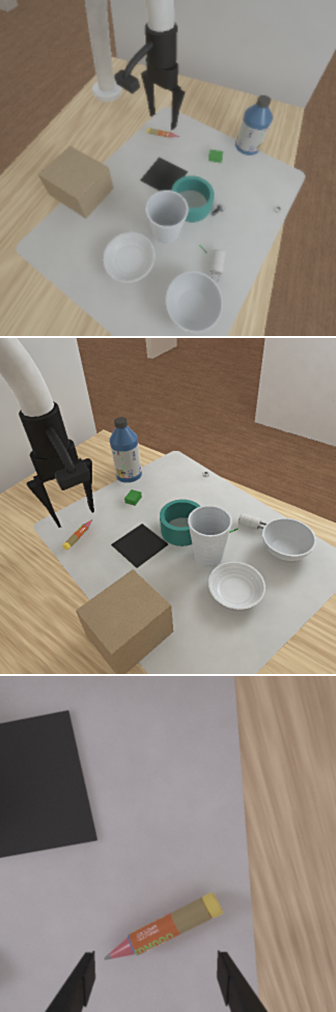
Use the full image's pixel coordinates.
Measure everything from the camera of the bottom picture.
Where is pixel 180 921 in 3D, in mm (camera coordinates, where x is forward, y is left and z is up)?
(221, -9, -53)

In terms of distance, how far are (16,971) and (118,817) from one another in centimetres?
14.5

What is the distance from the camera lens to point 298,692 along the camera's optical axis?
21.0 centimetres

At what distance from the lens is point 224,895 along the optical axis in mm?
235

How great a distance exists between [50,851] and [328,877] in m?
0.202

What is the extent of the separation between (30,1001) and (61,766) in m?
0.184

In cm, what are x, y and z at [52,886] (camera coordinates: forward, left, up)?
(23.1, 8.5, -3.1)

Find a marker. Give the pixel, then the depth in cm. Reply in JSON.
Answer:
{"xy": [168, 927], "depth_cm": 22.2}

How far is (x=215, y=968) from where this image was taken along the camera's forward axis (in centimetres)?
24.6

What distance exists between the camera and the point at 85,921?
0.237 m

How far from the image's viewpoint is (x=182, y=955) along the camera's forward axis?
24.4 cm

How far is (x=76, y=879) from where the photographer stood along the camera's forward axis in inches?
9.08

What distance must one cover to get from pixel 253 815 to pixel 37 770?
0.496ft

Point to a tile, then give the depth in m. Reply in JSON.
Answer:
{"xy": [20, 785], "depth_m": 0.215}

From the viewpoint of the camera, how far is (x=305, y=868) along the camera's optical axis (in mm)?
233

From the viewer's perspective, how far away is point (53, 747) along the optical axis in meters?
0.210
